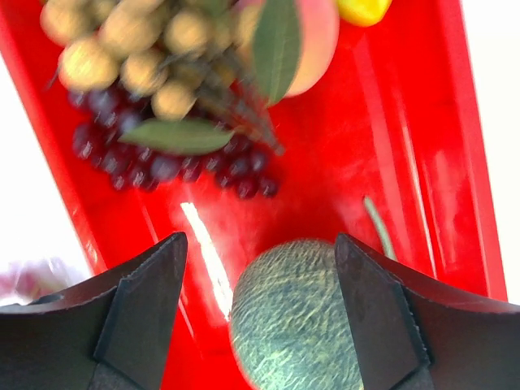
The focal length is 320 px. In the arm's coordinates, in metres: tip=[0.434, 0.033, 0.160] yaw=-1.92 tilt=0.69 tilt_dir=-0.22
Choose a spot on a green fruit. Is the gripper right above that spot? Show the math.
Green fruit: pixel (293, 343)
Spot straight below the gripper: (277, 192)
Offset right in the picture ≈ 0.017 m
Offset up in the picture ≈ -0.075 m
Picture right, in the arm's axes = (cos(yaw), sin(yaw)) = (cos(-1.92), sin(-1.92)) = (-0.342, -0.940)
Picture up, in the arm's axes = (-sin(yaw), cos(yaw)) = (0.940, -0.342)
Move = offset right * picture right + offset up * picture up = 0.017 * (-0.342, -0.940) + (-0.075) * (0.940, -0.342) = (-0.076, 0.010) m
New position = tip + move = (0.434, 0.033) + (-0.076, 0.010) = (0.358, 0.043) m
Length of the move = sqrt((-0.076)^2 + 0.010^2) = 0.077 m
Lined up (within 0.02 m)? 0.077 >= 0.02, so no
